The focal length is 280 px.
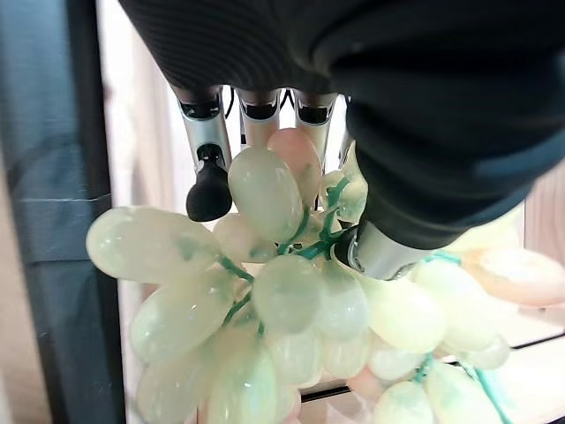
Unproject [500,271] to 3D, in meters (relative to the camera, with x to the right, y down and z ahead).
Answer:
(0.094, 0.019, 0.123)

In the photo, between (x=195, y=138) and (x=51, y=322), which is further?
(x=51, y=322)

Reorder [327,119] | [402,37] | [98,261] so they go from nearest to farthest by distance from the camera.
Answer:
[402,37] < [98,261] < [327,119]

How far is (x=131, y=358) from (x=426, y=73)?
114 mm

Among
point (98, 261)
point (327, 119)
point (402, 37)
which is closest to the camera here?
point (402, 37)

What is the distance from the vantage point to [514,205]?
6.1 centimetres

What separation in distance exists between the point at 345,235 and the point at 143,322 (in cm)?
7.7

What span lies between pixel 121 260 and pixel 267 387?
0.068 meters

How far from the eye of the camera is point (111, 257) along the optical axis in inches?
3.63

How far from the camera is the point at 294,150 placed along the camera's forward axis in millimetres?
112

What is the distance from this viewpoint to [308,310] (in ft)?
0.311

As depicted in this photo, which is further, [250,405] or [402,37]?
[250,405]

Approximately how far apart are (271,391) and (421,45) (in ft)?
0.356

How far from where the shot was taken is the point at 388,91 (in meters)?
0.049

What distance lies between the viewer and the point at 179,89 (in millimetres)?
95

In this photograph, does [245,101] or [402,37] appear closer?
[402,37]

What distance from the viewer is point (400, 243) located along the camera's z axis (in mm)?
79

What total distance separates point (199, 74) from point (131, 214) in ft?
0.176

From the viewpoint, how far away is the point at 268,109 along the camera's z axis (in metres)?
0.129

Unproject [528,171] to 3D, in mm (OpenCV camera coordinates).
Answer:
(44, -10, 51)

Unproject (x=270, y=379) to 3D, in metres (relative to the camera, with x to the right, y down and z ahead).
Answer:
(-0.006, 0.055, 0.101)

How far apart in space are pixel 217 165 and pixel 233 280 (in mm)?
52

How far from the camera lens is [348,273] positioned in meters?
0.105
